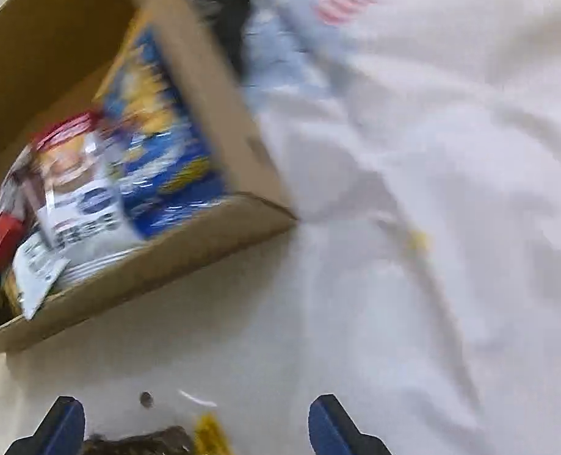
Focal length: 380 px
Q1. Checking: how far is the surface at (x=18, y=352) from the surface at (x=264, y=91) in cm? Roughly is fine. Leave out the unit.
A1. 28

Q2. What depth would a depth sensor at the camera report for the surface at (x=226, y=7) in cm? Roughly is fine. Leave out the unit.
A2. 26

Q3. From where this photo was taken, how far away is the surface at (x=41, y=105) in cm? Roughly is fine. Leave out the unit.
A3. 24

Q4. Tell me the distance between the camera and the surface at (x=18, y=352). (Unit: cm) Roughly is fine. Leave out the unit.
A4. 24

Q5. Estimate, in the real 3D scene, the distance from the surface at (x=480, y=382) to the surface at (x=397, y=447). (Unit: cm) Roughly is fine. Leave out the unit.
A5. 5

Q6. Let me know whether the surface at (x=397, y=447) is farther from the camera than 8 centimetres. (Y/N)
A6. Y

